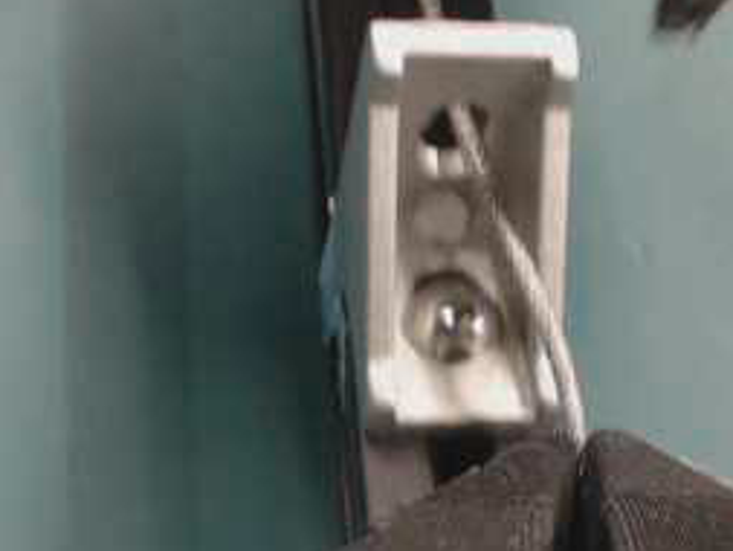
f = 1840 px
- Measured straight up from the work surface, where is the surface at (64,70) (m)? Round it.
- Relative to the work surface, the height of the surface at (64,70) is 0.00m.
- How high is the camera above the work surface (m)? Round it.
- The camera is 0.18m above the work surface.
